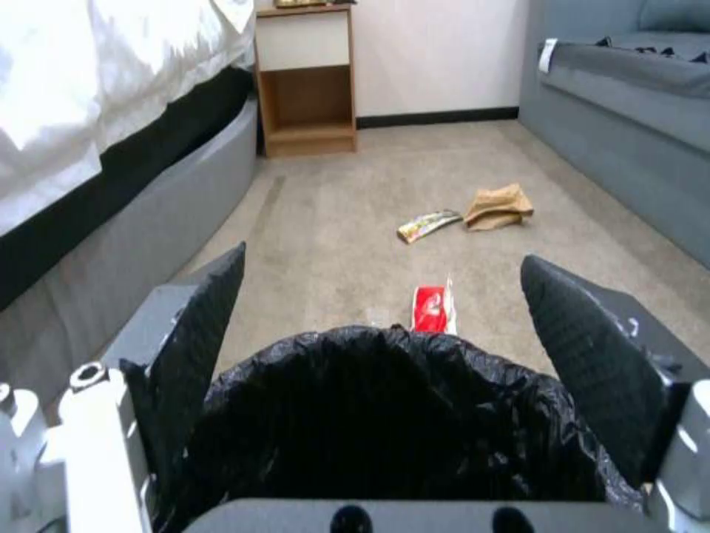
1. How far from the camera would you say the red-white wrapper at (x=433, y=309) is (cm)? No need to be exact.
~68 cm
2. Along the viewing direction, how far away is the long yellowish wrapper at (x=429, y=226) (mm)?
~1008 mm
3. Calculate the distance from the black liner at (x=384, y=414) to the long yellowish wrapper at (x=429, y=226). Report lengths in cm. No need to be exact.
~78 cm
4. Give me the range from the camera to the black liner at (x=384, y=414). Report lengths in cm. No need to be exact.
~27 cm
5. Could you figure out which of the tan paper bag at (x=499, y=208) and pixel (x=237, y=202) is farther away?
pixel (x=237, y=202)
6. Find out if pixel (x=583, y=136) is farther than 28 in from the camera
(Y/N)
Y
